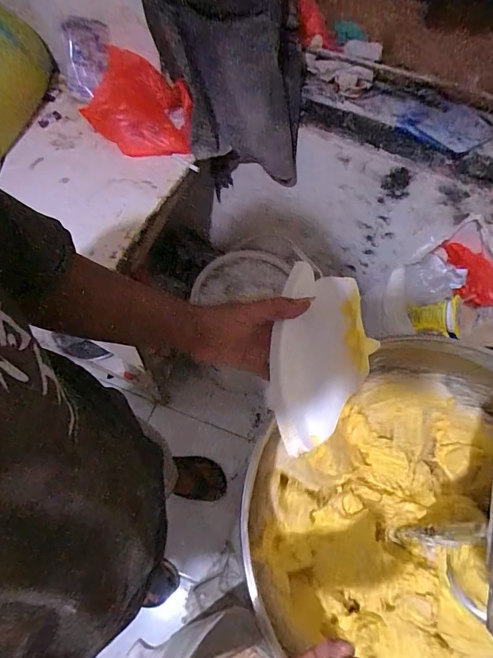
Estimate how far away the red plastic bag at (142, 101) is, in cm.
79.6
